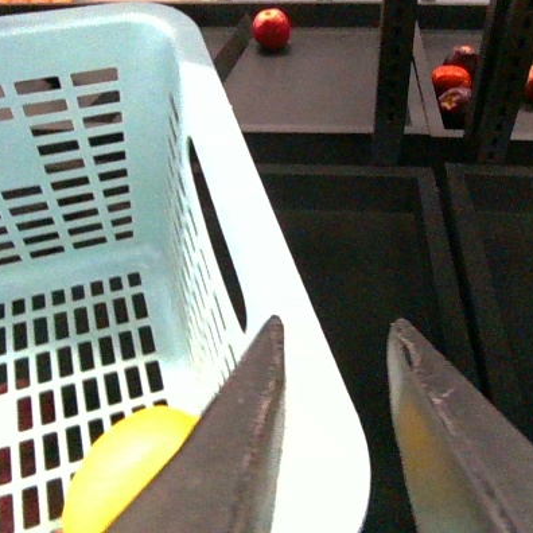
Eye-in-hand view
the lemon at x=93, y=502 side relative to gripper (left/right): left
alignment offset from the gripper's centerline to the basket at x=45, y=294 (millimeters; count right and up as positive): [-189, -173]
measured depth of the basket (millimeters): 388
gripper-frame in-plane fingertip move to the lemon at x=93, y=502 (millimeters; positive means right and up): [-106, -182]
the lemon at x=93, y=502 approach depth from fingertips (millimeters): 79
